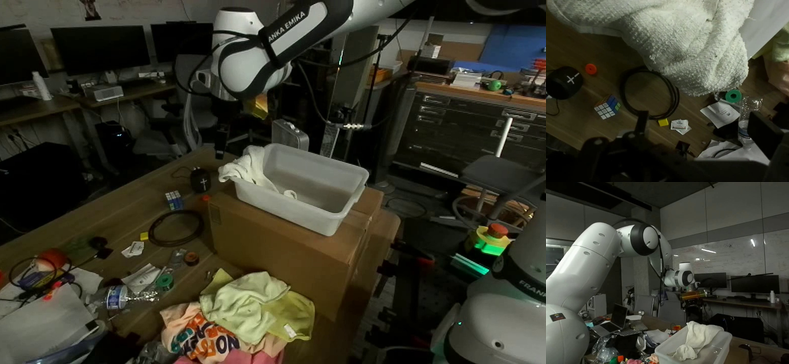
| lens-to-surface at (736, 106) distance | 62 cm |
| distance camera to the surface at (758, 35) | 19 cm |
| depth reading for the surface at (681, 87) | 21 cm |
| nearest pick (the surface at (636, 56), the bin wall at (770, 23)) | The bin wall at (770, 23) |
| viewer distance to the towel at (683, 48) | 18 cm |
